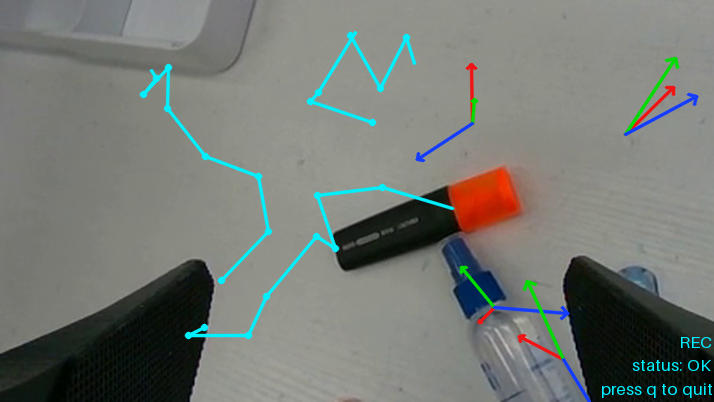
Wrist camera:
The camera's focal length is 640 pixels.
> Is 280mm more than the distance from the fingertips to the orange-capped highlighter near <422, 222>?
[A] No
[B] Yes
B
